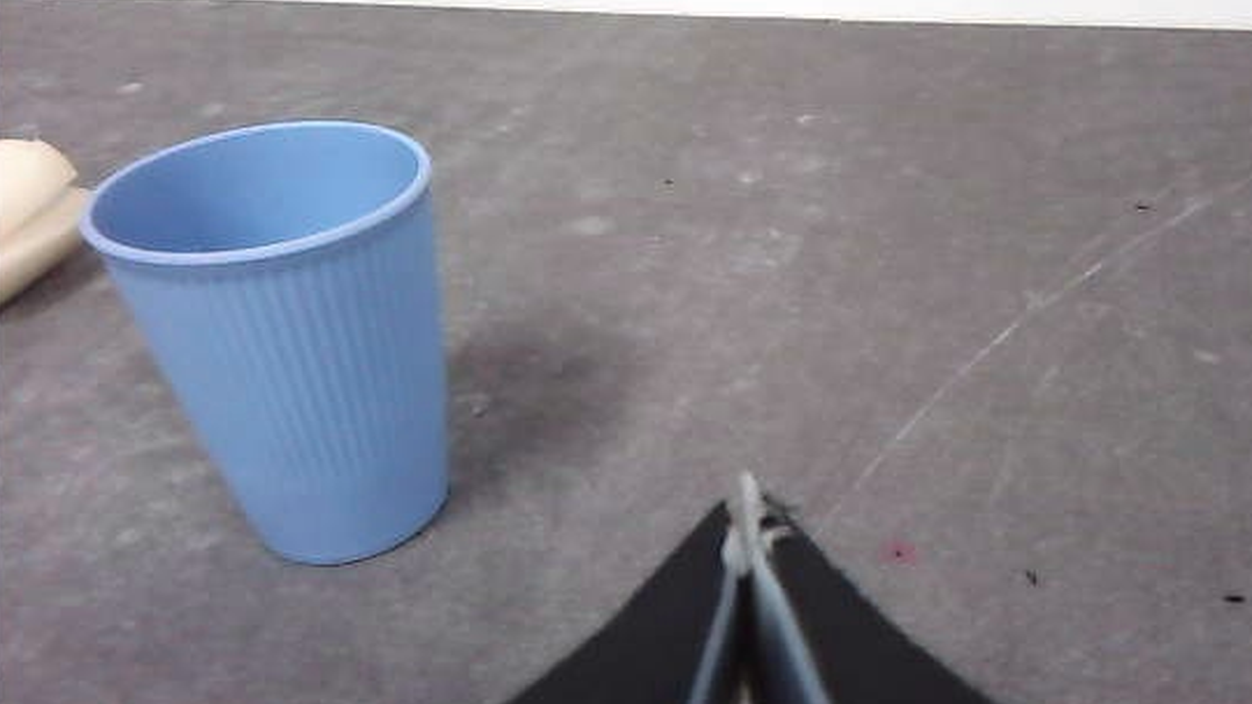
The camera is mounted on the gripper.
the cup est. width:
73 millimetres
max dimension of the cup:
128 millimetres
